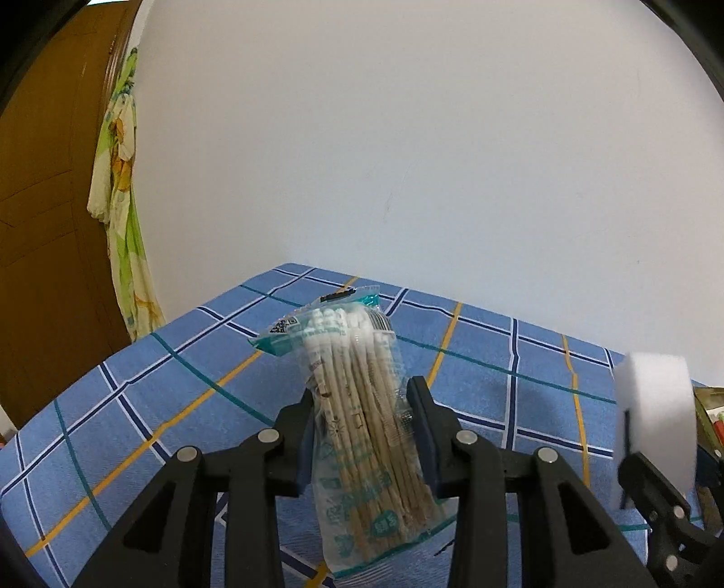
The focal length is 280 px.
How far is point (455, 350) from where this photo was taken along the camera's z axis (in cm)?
27.7

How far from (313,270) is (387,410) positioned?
37.0 centimetres

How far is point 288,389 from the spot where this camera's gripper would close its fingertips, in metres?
0.11

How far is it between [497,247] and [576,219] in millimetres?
114

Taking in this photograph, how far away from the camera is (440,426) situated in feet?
0.27

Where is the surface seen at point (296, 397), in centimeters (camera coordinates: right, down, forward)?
(-5.4, 6.9, 21.1)

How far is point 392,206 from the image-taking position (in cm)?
35.8

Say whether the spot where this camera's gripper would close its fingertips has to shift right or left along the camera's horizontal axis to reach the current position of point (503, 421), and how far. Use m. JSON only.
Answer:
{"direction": "right", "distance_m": 0.113}

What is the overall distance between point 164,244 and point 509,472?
0.94 metres

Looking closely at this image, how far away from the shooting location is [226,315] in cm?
31.0

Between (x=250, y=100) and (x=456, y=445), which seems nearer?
(x=456, y=445)

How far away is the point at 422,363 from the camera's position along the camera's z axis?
0.26 meters

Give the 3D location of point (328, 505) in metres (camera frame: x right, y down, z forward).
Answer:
(-0.013, 0.071, 0.083)

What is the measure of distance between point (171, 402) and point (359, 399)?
18.5 centimetres

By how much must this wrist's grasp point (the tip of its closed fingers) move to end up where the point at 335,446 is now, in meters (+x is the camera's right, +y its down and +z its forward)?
(-0.010, 0.013, -0.040)

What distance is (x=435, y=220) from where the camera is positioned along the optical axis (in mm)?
340

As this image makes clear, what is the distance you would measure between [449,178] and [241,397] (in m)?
0.33

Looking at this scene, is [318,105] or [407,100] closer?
[407,100]

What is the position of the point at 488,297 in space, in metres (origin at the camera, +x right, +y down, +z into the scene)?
(0.167, -0.018, 0.349)

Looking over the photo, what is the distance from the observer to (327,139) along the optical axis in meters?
0.35

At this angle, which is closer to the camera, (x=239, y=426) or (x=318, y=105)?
(x=239, y=426)

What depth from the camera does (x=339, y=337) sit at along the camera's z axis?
108mm

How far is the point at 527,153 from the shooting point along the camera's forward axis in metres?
0.25

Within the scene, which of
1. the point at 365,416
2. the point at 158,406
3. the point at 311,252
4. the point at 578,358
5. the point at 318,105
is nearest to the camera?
the point at 365,416

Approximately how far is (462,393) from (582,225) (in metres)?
0.26

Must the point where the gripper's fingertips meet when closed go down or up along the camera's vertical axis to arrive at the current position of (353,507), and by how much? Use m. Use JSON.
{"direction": "down", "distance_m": 0.036}

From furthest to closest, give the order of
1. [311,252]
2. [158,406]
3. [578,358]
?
[311,252] > [578,358] > [158,406]
